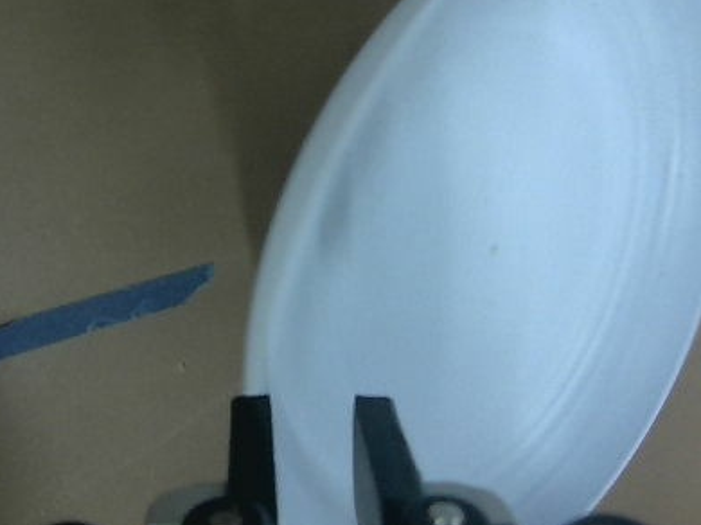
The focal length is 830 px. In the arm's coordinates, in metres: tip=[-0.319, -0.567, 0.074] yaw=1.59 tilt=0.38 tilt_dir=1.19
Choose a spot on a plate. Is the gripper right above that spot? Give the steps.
Plate: at (491, 249)
Going straight down, the gripper lands at: (253, 371)
Gap right in the image ~ 0.086 m
Gap up in the image ~ 0.005 m
Image right, in the arm's axes = (cos(yaw), sin(yaw)) = (cos(1.59), sin(1.59)) = (-0.019, 1.000)
Image up, in the arm's axes = (-sin(yaw), cos(yaw)) = (-1.000, -0.019)
Move = gap right * image right + gap up * image up = 0.086 * (-0.019, 1.000) + 0.005 * (-1.000, -0.019) = (-0.007, 0.086) m
Goal = tip + move = (-0.319, -0.567) + (-0.007, 0.086) = (-0.326, -0.481) m
Distance to move = sqrt((-0.007)**2 + 0.086**2) = 0.086 m
Lined up (within 0.02 m)? 0.086 >= 0.02, so no
